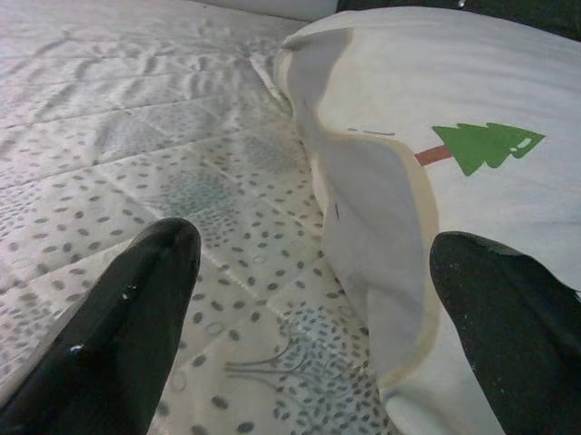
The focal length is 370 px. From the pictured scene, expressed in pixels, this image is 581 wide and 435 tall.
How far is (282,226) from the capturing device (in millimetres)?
327

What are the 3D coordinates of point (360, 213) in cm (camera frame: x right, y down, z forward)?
(4.2, -0.2, 24.0)

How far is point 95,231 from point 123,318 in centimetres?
23.3

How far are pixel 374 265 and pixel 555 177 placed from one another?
9.7 centimetres

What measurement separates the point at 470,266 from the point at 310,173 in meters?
0.339

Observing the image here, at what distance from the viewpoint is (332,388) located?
21.1 centimetres

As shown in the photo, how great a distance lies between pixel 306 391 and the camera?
20.6 centimetres

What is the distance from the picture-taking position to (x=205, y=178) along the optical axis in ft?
1.161

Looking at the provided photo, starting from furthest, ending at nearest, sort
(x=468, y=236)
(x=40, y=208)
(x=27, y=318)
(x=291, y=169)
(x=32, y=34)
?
(x=32, y=34) → (x=291, y=169) → (x=40, y=208) → (x=27, y=318) → (x=468, y=236)

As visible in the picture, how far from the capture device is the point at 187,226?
0.094 meters

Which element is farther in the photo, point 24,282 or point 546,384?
point 24,282

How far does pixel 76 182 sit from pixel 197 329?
0.177 m

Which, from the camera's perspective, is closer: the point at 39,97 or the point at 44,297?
the point at 44,297

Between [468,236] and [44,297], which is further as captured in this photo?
[44,297]

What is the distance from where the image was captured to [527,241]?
14.4 cm

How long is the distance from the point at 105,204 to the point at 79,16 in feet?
2.209

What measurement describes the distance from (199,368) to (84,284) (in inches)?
3.55

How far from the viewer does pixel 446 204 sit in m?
0.181

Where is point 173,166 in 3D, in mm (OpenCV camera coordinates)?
(-118, -49, 359)

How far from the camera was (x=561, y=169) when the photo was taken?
160 millimetres

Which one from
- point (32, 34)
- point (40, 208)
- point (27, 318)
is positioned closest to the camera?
point (27, 318)

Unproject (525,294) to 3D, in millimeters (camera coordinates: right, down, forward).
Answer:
(41, 14, 67)

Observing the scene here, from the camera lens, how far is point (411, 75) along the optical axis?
0.256 m
